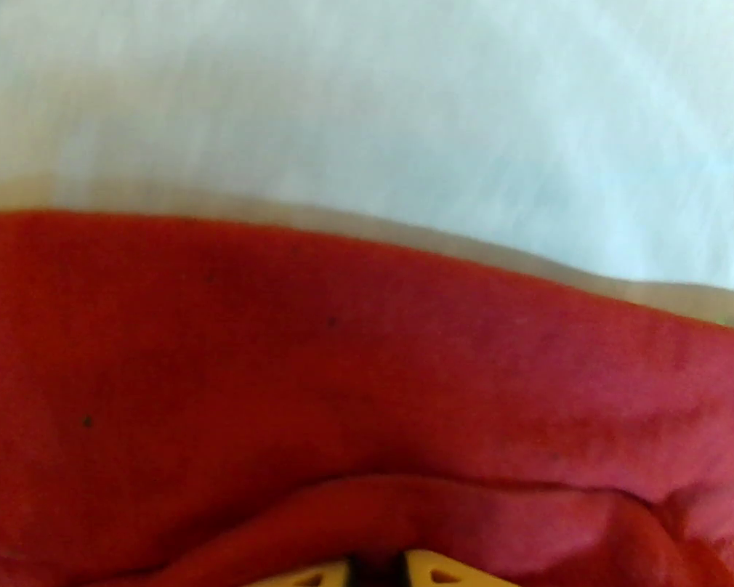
the red T-shirt at (x=332, y=365) depth value = 8.5 centimetres.
depth to pixel (x=83, y=529) = 7.3 centimetres.
estimated depth of pixel (x=377, y=403) = 8.7 centimetres.
pixel (x=328, y=231) distance from viewpoint = 8.5 centimetres.
depth reading for pixel (x=137, y=452) = 7.7 centimetres.
